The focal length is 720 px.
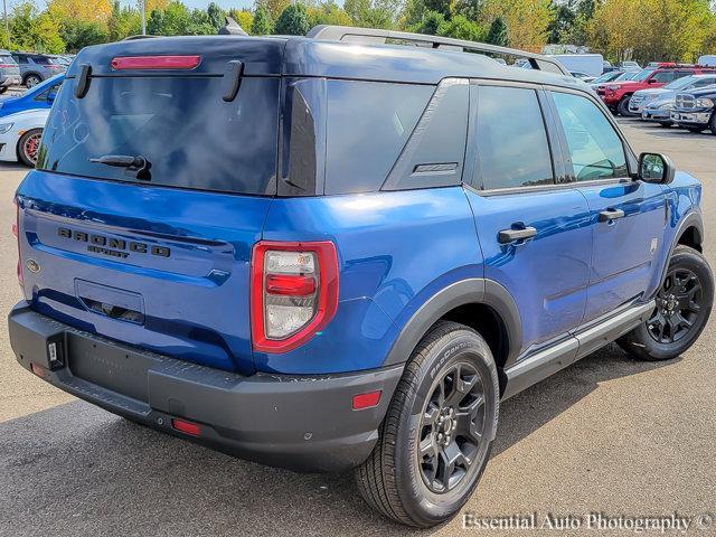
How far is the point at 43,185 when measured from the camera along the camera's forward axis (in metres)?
3.10

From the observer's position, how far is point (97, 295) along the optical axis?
2.82m

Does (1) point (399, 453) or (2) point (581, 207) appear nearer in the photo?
(1) point (399, 453)

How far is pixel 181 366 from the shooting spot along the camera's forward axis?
2.61 metres

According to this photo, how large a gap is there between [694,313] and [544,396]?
1.46m

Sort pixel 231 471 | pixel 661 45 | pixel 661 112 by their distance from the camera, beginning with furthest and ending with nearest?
1. pixel 661 45
2. pixel 661 112
3. pixel 231 471

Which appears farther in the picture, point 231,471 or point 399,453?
point 231,471

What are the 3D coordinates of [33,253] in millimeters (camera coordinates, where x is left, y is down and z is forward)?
(1401, -65, 3105)

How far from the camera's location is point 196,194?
2.58 meters

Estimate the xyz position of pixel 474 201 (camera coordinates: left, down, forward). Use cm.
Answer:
(-49, -28, 300)

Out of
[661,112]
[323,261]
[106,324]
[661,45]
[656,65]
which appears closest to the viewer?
[323,261]

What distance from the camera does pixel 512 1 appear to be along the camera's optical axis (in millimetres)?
63406

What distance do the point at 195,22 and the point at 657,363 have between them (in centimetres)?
7761

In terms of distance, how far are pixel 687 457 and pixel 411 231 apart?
2025mm

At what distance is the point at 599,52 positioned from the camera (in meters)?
66.6

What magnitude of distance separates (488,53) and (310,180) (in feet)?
5.35

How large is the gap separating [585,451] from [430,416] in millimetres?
1191

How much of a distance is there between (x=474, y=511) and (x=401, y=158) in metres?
1.56

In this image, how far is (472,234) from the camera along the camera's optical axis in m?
2.92

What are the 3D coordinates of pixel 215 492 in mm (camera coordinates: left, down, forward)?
(633, 995, 3195)

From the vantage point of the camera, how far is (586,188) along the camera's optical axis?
148 inches

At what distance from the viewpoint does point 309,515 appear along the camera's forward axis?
304cm

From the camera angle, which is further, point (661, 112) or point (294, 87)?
point (661, 112)
